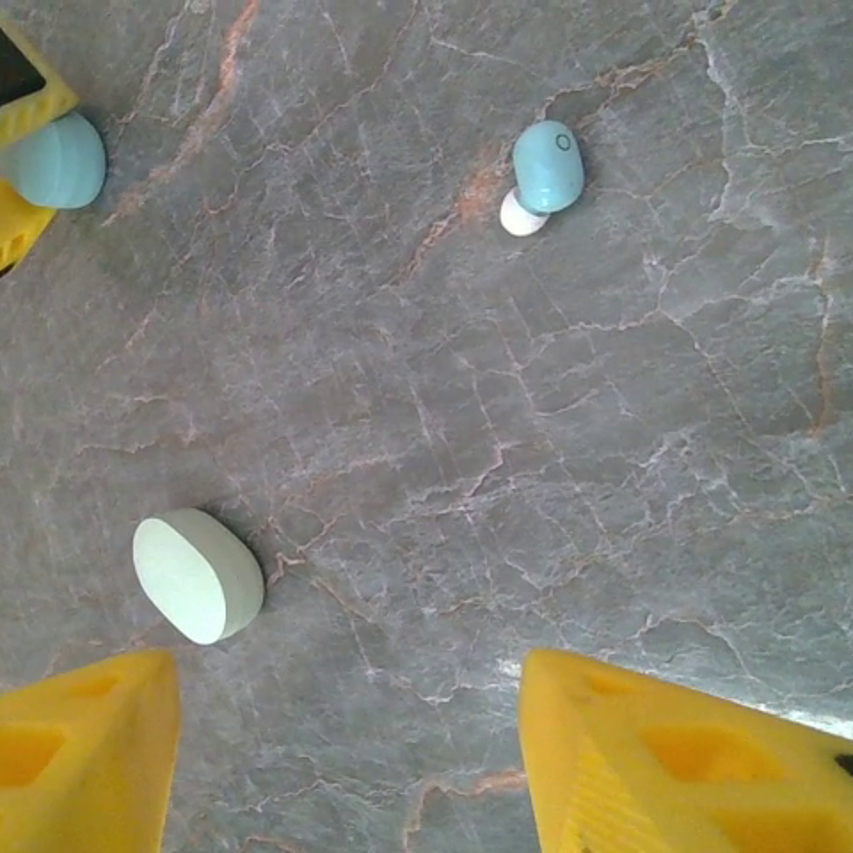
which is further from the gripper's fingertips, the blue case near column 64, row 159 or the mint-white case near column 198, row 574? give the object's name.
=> The blue case.
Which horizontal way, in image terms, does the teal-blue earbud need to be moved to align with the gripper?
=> Left.
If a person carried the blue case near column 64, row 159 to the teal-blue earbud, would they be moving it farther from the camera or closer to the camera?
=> Closer.
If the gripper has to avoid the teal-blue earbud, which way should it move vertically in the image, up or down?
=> Down.
